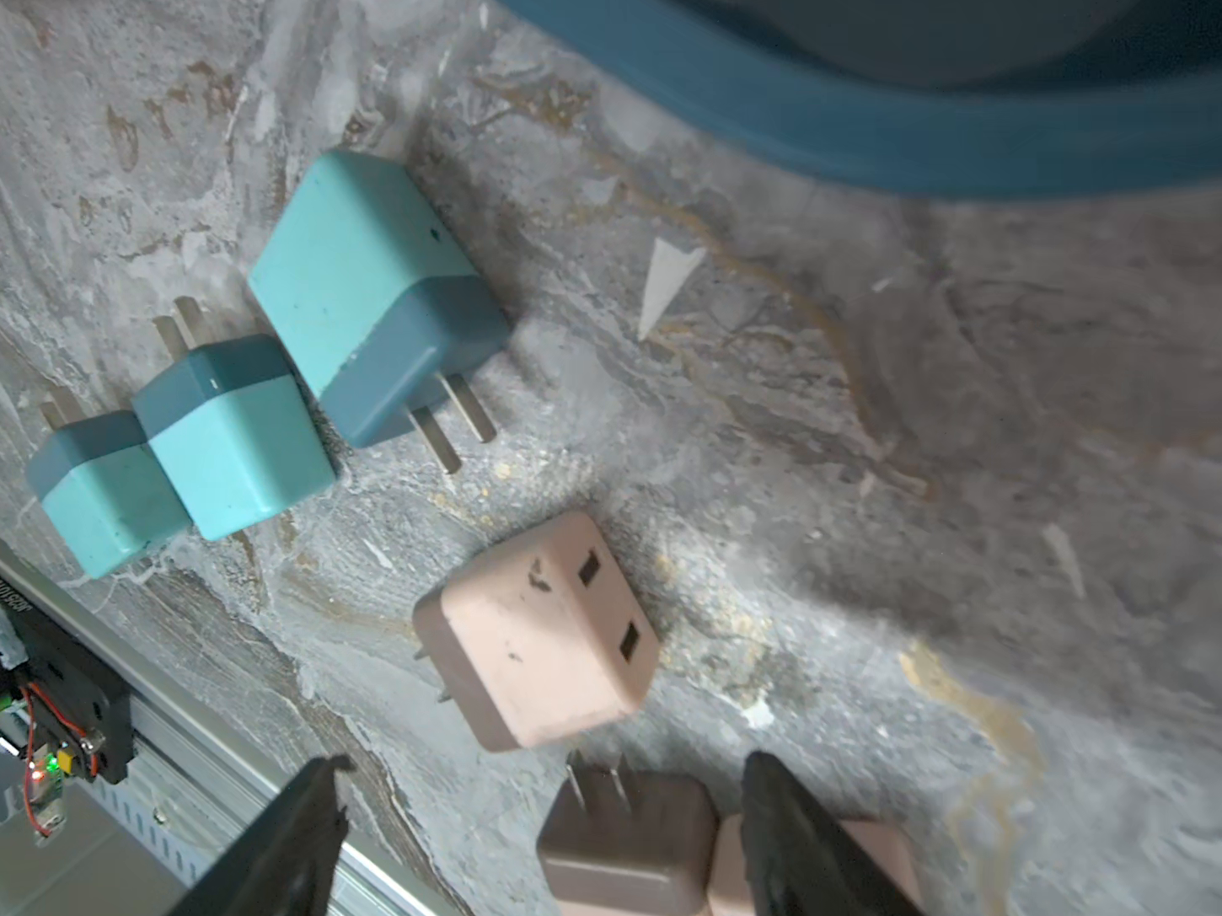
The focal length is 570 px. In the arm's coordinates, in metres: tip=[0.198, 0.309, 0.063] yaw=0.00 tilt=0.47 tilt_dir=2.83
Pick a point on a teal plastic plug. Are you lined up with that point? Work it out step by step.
Teal plastic plug: at (372, 294)
Spot straight below the gripper: (612, 691)
Offset right in the image ≈ -0.052 m
Offset up in the image ≈ 0.073 m
Image right, in the arm's axes = (cos(yaw), sin(yaw)) = (cos(0.00), sin(0.00)) = (1.000, 0.000)
Image up, in the arm's axes = (-sin(yaw), cos(yaw)) = (0.000, 1.000)
Move = offset right * image right + offset up * image up = -0.052 * (1.000, 0.000) + 0.073 * (0.000, 1.000) = (-0.052, 0.073) m
Goal = tip + move = (0.198, 0.309) + (-0.052, 0.073) = (0.146, 0.382) m
Length of the move = sqrt((-0.052)^2 + 0.073^2) = 0.090 m
Lined up (within 0.02 m)? 0.090 >= 0.02, so no
